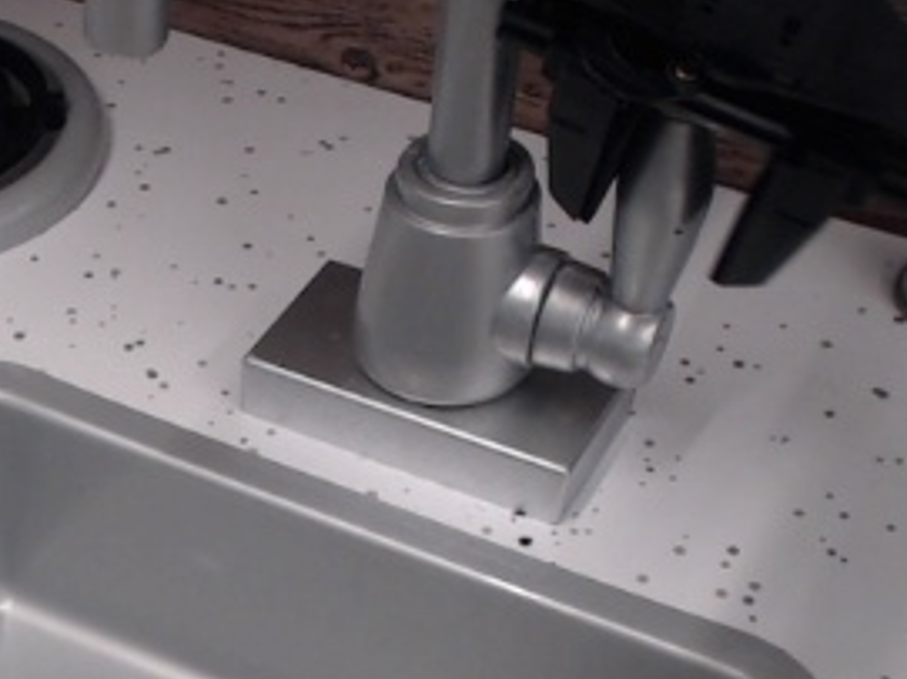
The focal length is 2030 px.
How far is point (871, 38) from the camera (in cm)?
41.3
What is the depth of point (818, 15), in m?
0.391
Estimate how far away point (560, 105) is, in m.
0.443
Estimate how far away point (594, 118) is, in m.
0.441
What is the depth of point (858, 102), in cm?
40.7
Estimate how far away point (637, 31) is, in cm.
43.6
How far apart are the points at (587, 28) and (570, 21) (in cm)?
0.4
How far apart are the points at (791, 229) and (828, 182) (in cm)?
1.9
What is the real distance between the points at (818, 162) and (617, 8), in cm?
5.2
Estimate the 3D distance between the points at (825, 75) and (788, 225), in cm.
3.8
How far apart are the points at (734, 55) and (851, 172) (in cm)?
3.5
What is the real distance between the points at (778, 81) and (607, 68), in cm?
3.8
